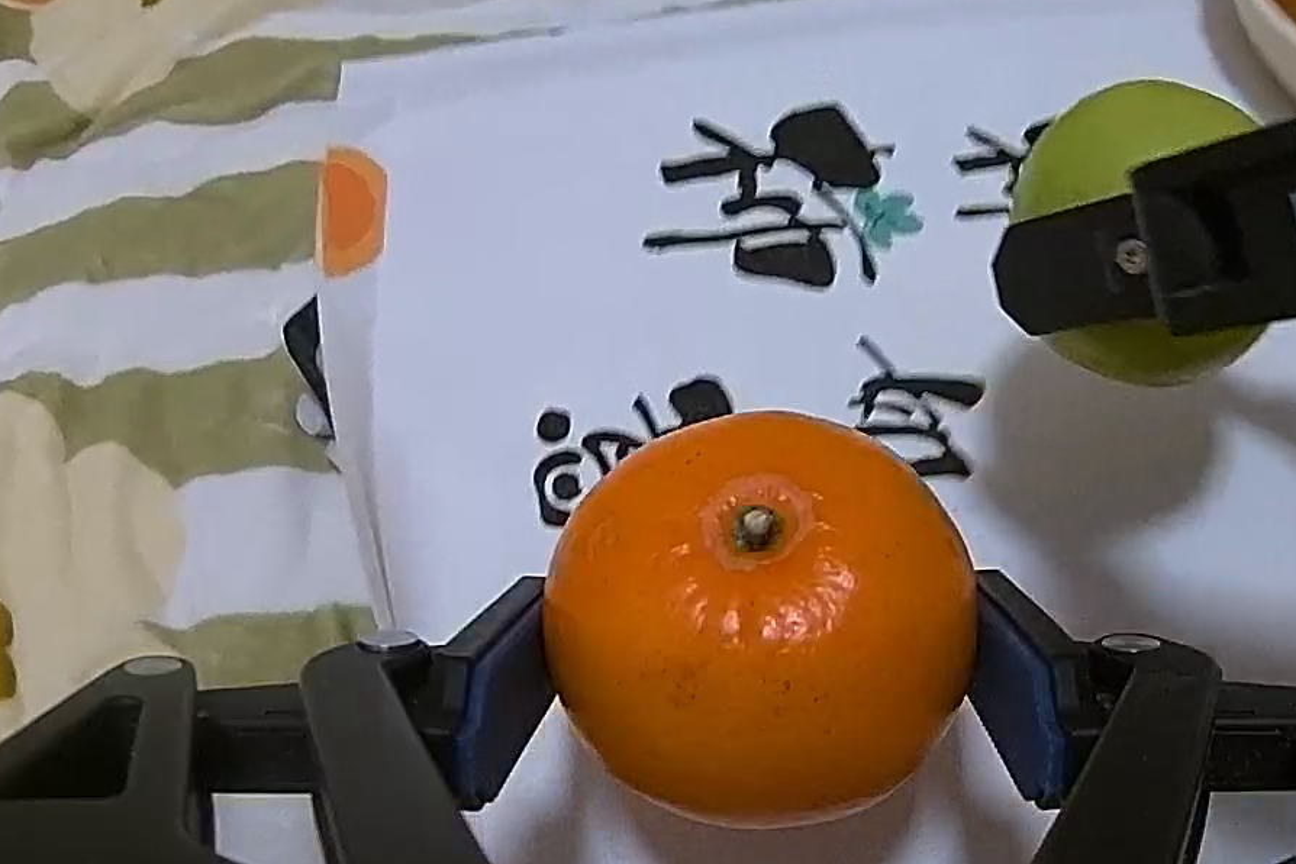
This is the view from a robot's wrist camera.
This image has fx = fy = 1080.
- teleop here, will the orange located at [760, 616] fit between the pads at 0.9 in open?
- No.
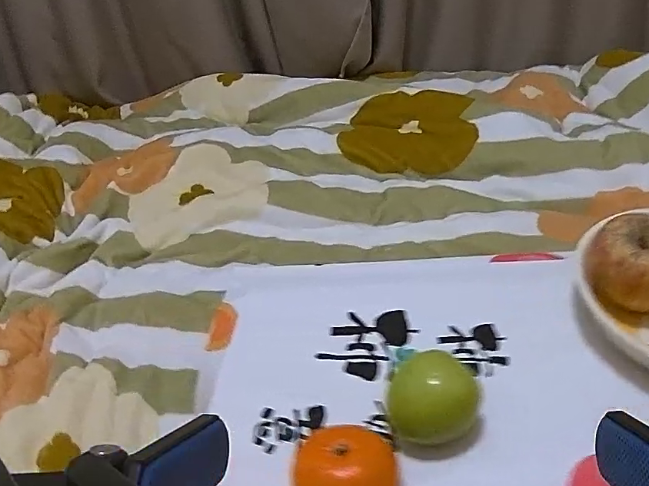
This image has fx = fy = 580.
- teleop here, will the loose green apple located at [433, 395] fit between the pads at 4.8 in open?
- Yes.
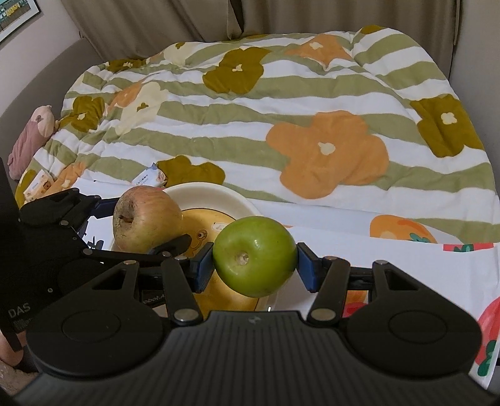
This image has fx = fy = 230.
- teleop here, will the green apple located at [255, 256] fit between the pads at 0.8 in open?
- No.
